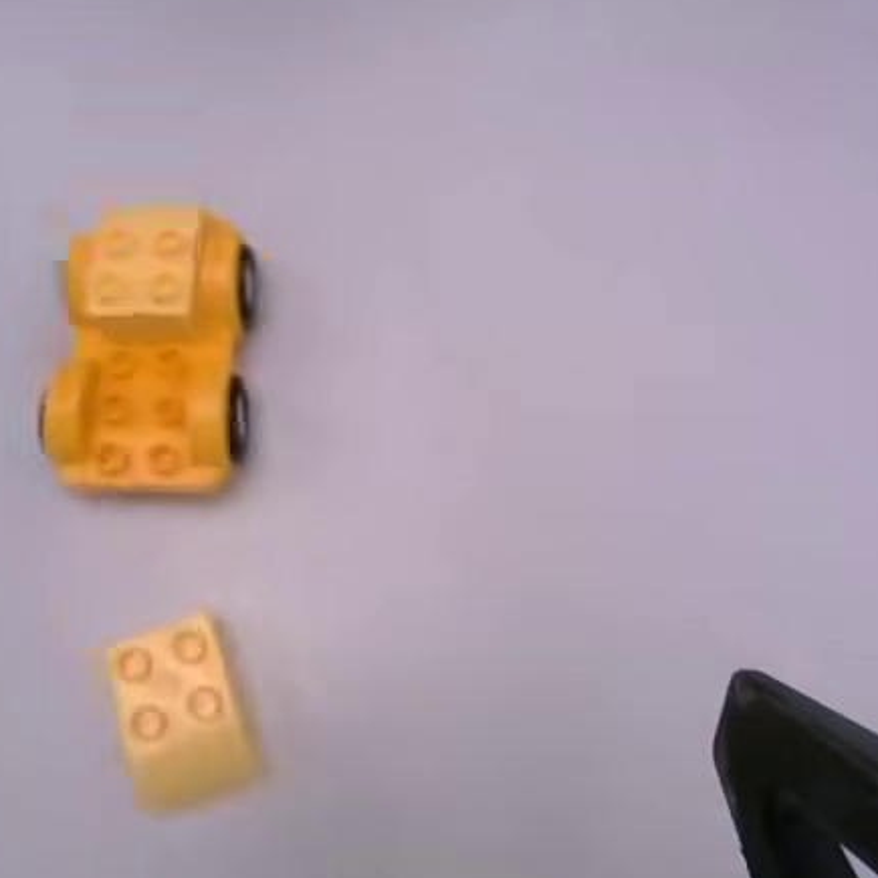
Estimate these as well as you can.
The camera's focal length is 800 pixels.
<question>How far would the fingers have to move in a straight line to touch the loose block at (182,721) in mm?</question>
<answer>Approximately 136 mm.</answer>
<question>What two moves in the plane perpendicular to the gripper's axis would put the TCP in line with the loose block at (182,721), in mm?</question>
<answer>Left: 41 mm, down: 94 mm.</answer>
